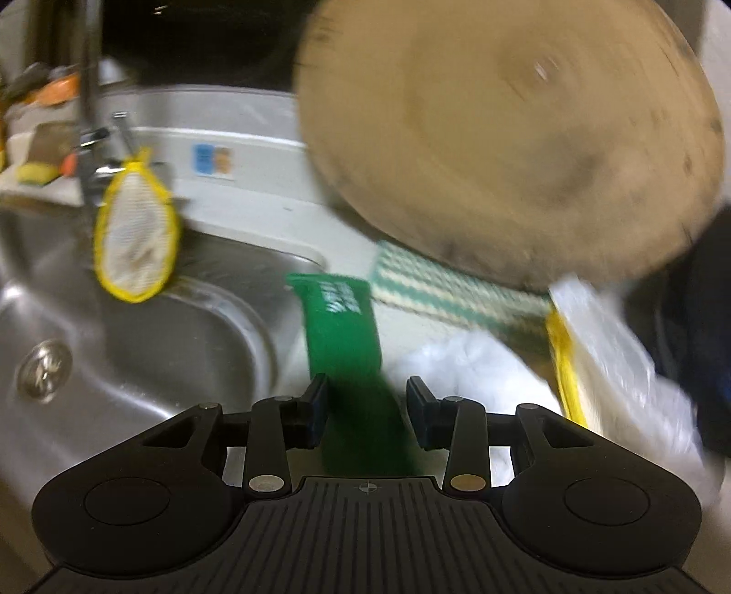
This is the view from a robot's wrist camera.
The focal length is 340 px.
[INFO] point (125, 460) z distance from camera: 0.056 m
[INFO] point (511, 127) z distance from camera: 0.215 m
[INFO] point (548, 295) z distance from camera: 0.276 m
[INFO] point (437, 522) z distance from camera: 0.048 m
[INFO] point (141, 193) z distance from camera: 0.211 m
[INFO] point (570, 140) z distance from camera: 0.206 m
